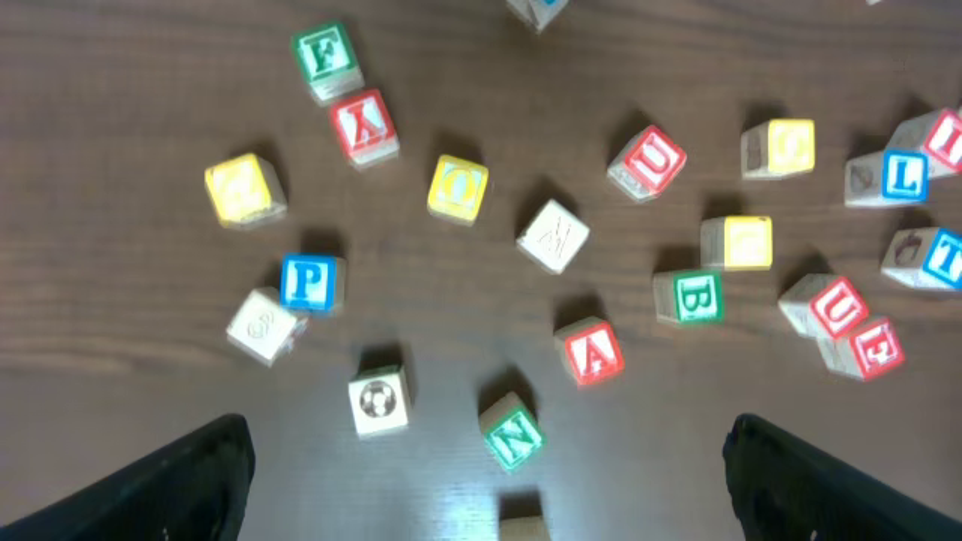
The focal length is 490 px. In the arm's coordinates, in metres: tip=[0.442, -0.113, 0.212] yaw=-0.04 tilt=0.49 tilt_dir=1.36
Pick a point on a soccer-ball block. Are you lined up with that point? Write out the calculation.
Soccer-ball block: pixel (379, 392)
Where the gripper would land: (452, 331)
Offset right in the picture ~ -0.043 m
Offset up in the picture ~ -0.032 m
Picture right, in the arm's axes = (cos(yaw), sin(yaw)) = (cos(-0.04), sin(-0.04)) = (0.999, -0.040)
Picture up, in the arm's axes = (-sin(yaw), cos(yaw)) = (0.040, 0.999)
Move = offset right * picture right + offset up * picture up = -0.043 * (0.999, -0.040) + (-0.032) * (0.040, 0.999) = (-0.044, -0.030) m
Target = tip + move = (0.442, -0.113) + (-0.044, -0.030) = (0.398, -0.143) m
Length of the move = sqrt((-0.044)**2 + (-0.030)**2) = 0.053 m
Lined up (within 0.02 m)? 0.053 >= 0.02, so no
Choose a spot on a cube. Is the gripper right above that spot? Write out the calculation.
Cube: pixel (456, 196)
Where the gripper would land: (452, 331)
Offset right in the picture ~ 0.001 m
Offset up in the picture ~ 0.082 m
Picture right, in the arm's axes = (cos(yaw), sin(yaw)) = (cos(-0.04), sin(-0.04)) = (0.999, -0.040)
Picture up, in the arm's axes = (-sin(yaw), cos(yaw)) = (0.040, 0.999)
Move = offset right * picture right + offset up * picture up = 0.001 * (0.999, -0.040) + 0.082 * (0.040, 0.999) = (0.004, 0.082) m
Target = tip + move = (0.442, -0.113) + (0.004, 0.082) = (0.446, -0.031) m
Length of the move = sqrt(0.004**2 + 0.082**2) = 0.082 m
Lined up (within 0.02 m)? 0.082 >= 0.02, so no
